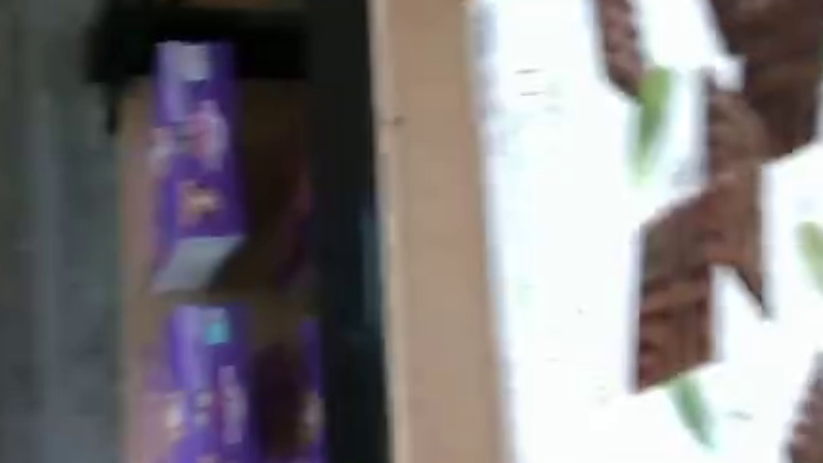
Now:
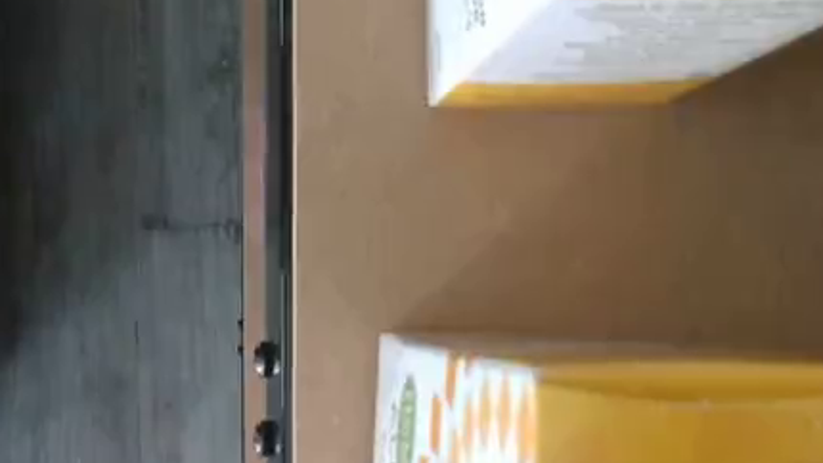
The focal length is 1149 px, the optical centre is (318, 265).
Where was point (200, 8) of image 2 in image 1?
[74, 291]
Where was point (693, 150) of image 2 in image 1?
out of view
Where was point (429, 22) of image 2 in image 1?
[512, 436]
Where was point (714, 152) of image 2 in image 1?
out of view
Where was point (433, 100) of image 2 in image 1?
out of view
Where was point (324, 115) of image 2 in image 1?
out of view
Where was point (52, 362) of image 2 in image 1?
out of view
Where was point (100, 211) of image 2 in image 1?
out of view
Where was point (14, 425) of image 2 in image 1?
out of view
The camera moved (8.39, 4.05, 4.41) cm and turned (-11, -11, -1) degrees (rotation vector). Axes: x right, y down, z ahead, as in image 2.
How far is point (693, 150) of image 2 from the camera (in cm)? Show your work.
Same point in image 1: out of view, so can't triangulate
Estimated depth ≈ 25.0 cm
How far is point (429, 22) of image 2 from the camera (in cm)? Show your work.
Same point in image 1: (512, 436)
Lens distortion: small
Corrected for the turn = (512, 436) rotated by (11, 11, 1) degrees = (745, 222)
Shift in x = 745 - 429 = 316 px
Pixels from centre = 745 - 318 = 427 px
Depth = (focal length · move right - pixels from centre · move ahead) / shift = (1149 · 8.39 - 427 · 4.41) / 316 = (9640.11 - 1883.07) / 316 = 7757.04 / 316 = 24.5 cm
